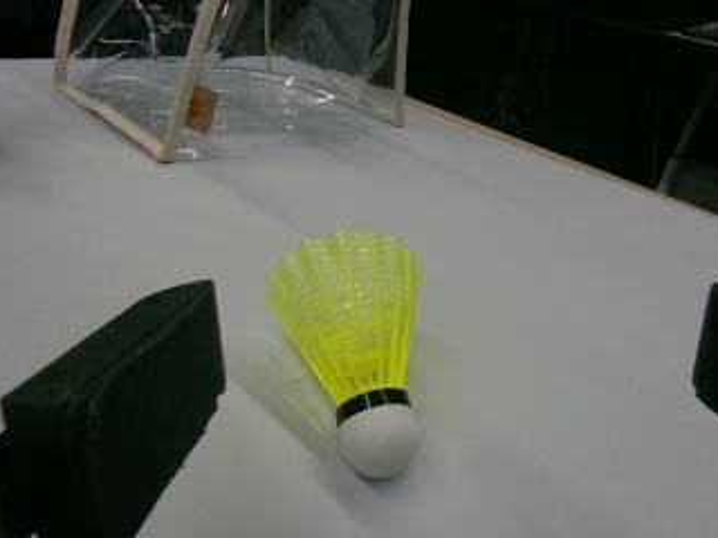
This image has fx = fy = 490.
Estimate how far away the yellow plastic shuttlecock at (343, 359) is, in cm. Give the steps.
Physical size ≈ 7.7 cm
Opposite edges: (343, 232), (343, 451)
Size in the image = 451 - 232 = 219 px
Distance = focal length * physical size / size in the image = 490 * 7.7 / 219 = 17.2 cm
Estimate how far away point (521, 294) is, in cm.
27.8
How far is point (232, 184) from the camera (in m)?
0.34
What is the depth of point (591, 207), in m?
0.40
